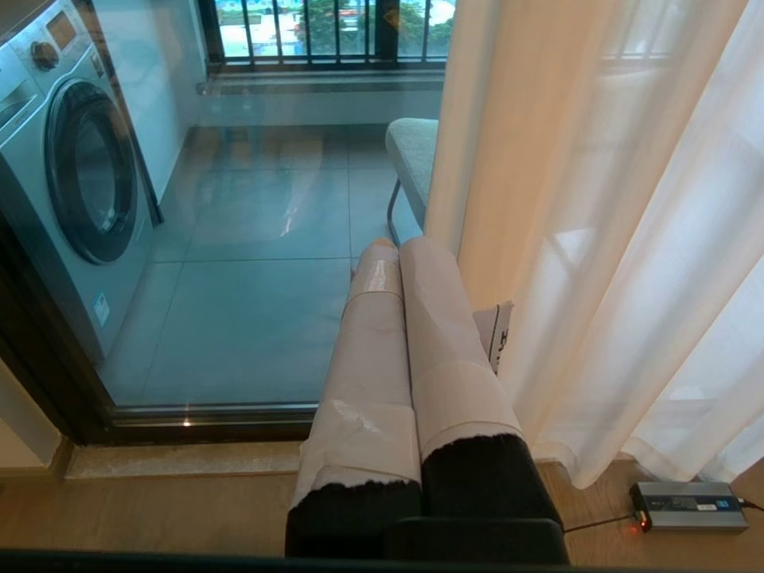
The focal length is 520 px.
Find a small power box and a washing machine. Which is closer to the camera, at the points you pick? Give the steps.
Small power box: pixel (690, 505), depth: about 118.5 cm
Washing machine: pixel (62, 160), depth: about 78.4 cm
Compare the depths: 78.4 < 118.5
Closer to the camera: washing machine
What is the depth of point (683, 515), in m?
1.173
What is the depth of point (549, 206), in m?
0.637
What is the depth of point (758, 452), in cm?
109.9
